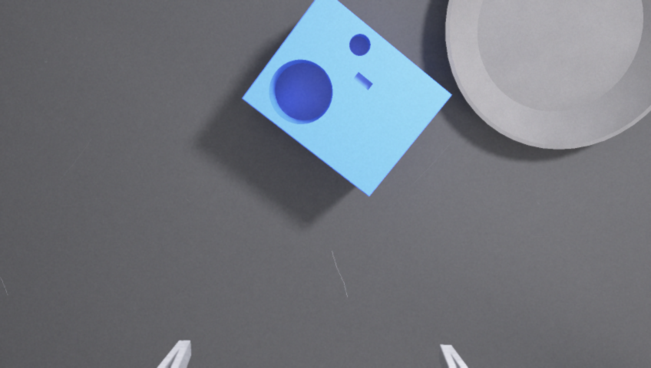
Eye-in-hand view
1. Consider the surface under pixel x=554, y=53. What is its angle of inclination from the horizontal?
0°
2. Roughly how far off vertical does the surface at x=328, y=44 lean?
90°
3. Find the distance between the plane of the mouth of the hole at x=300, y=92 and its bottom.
4 cm
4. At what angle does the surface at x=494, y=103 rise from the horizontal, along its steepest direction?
30°
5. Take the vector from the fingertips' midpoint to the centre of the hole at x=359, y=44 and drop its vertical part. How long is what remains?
9 cm
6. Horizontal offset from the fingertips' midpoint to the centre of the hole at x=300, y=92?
6 cm
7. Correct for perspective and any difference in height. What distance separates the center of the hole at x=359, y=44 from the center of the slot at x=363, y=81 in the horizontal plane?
2 cm
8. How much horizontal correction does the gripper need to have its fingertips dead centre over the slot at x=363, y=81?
7 cm
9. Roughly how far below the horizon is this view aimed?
79°
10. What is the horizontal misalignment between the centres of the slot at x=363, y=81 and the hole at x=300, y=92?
4 cm
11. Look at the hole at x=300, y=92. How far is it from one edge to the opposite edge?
4 cm
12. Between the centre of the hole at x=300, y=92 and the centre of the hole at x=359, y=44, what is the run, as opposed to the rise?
5 cm
